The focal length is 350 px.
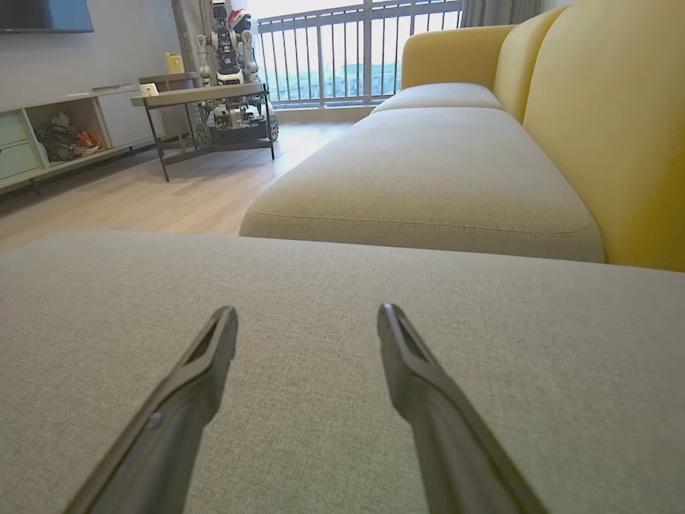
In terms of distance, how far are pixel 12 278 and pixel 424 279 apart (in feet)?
1.38

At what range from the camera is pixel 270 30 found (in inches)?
147.28

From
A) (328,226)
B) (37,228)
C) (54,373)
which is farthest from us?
(37,228)

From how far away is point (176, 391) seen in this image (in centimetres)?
6.8

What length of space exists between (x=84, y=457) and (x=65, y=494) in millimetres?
19

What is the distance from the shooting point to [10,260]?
37.9 centimetres

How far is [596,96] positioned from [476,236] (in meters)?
0.41

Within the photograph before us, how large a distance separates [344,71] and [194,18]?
59.22 inches

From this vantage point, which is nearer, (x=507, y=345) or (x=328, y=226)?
(x=507, y=345)

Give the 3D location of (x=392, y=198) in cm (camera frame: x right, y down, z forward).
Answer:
(7.5, -9.0, 57.0)

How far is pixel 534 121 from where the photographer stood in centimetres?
115.0

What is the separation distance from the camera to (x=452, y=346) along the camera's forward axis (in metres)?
0.22

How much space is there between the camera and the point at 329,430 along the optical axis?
0.17 meters

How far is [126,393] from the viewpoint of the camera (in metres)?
0.19

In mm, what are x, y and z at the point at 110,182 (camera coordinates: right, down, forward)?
(-1485, -485, 2144)

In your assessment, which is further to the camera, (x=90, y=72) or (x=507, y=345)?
(x=90, y=72)

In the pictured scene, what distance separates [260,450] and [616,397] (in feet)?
0.60

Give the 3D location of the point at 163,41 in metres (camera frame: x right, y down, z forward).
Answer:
(-1.556, -1.874, 3.013)

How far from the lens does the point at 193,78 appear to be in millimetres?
2900

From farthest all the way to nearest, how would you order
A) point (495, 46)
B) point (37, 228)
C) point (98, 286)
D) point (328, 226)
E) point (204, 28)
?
1. point (204, 28)
2. point (495, 46)
3. point (37, 228)
4. point (328, 226)
5. point (98, 286)

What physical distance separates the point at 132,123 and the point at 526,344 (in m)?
2.88

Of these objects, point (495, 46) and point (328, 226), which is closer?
point (328, 226)

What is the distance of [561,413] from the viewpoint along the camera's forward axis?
17.9cm
